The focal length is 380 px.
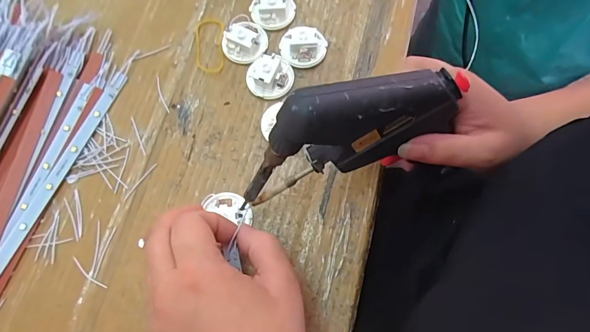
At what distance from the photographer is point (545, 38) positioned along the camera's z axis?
2.066 feet

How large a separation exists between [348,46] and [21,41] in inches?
10.31

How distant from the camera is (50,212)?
292 mm

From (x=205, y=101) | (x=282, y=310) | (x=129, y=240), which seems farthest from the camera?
(x=205, y=101)

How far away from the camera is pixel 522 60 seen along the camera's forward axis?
0.691 meters

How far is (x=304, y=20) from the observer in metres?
0.334

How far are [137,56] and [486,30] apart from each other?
0.604 metres

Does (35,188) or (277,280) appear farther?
(35,188)

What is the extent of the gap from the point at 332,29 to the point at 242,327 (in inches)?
9.85

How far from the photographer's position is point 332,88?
0.648 ft

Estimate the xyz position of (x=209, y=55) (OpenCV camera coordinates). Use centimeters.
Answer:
(-7.3, -9.5, 32.4)

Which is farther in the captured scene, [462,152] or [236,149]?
[236,149]

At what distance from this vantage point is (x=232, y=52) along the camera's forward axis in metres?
0.318

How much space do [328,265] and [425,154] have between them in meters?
0.104

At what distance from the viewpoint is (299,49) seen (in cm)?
31.1

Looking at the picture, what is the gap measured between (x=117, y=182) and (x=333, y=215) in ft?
0.555

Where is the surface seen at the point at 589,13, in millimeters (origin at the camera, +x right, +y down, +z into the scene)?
(448, -231, 573)

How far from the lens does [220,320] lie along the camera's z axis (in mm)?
186

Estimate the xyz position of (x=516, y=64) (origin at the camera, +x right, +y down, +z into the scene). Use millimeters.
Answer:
(413, -189, 702)

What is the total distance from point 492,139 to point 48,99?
333 mm

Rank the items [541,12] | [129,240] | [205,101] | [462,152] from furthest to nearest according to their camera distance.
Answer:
[541,12] > [205,101] > [129,240] > [462,152]

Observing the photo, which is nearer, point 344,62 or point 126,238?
point 126,238

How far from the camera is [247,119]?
30.8 centimetres
